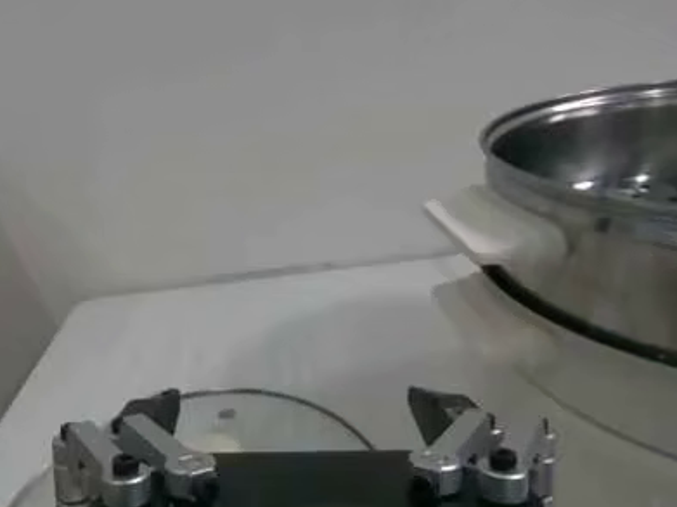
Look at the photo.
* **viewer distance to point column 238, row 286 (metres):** 0.693
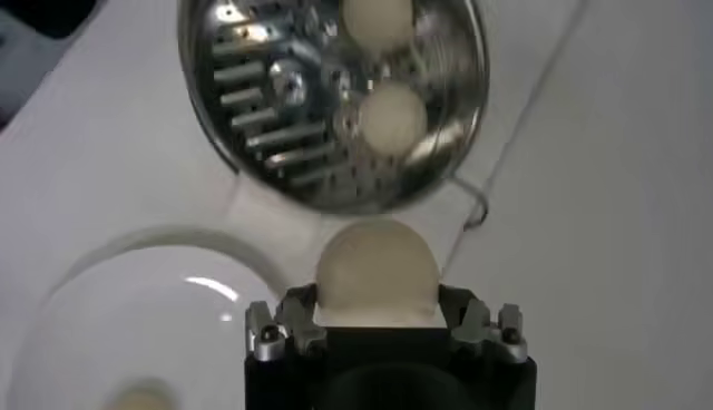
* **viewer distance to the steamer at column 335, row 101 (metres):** 0.391
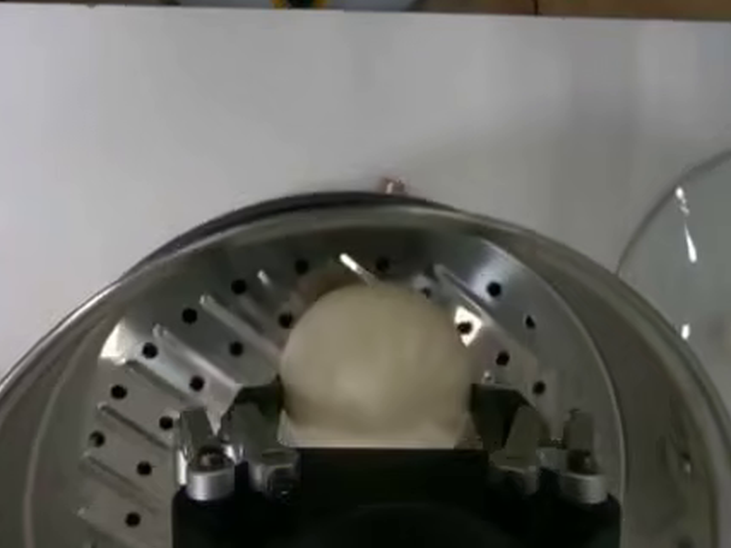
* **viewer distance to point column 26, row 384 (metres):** 0.171
